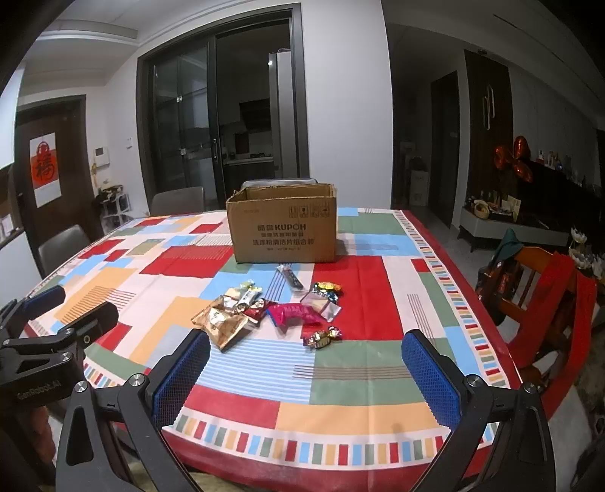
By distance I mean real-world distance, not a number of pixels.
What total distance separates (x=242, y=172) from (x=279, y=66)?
2.393 meters

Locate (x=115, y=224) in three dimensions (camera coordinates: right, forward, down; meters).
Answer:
(-1.921, 1.759, -0.361)

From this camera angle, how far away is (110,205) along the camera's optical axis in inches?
64.78

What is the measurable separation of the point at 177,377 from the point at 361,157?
1666 mm

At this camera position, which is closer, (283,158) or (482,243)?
(283,158)

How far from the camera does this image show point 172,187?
1.877 m

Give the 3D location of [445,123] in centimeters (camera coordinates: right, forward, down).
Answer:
(193.8, 240.2, -190.8)

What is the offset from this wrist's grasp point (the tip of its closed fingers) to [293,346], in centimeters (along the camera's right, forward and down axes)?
(-1.8, 19.0, 8.7)

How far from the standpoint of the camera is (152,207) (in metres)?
1.062

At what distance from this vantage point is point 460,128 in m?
1.991

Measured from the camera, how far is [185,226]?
2.708 ft

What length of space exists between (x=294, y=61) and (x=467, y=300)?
5.698 feet

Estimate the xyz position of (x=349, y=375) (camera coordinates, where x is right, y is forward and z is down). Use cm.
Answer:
(5.6, 26.9, 14.6)

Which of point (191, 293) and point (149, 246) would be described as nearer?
point (191, 293)

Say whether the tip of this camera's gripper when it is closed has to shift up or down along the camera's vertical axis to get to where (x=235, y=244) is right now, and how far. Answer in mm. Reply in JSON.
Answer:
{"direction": "up", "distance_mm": 73}

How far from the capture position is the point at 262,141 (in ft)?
12.095

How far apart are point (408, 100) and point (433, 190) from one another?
5.166 ft

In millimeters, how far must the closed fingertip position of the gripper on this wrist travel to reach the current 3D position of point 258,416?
179

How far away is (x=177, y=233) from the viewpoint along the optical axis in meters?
0.767

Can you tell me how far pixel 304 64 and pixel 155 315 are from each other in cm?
169.3

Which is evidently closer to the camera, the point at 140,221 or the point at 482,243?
the point at 140,221

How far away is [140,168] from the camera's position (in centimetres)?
167.0

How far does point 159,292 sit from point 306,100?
1.503 metres

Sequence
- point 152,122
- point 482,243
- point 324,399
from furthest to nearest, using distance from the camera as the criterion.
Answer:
point 482,243 → point 152,122 → point 324,399

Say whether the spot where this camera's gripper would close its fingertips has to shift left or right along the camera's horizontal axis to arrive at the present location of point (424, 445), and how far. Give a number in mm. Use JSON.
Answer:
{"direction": "right", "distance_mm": 127}

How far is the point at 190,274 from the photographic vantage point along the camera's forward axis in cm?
50.4

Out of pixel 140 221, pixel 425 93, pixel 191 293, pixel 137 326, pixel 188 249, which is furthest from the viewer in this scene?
pixel 425 93
